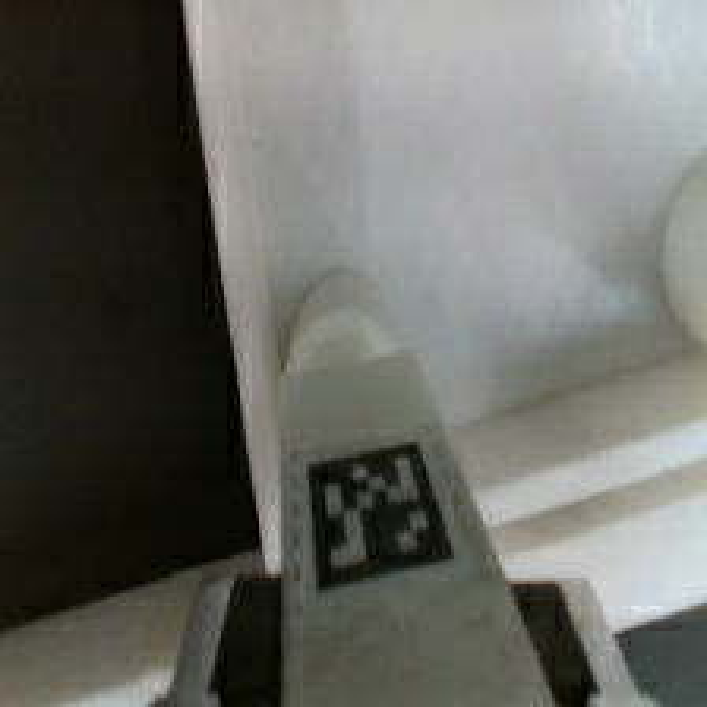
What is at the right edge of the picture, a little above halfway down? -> A smooth, rounded white object
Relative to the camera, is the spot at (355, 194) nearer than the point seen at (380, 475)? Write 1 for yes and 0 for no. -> 0
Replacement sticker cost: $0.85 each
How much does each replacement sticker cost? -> Each replacement sticker costs $0.85.
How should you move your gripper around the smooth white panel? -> Move slowly and press lightly so you don't scrape or scratch its surface.
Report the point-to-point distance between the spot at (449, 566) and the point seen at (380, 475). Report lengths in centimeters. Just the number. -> 1.5
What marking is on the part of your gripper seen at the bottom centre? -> A black-and-white square coded marker
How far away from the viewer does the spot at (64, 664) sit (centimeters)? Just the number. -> 13.9
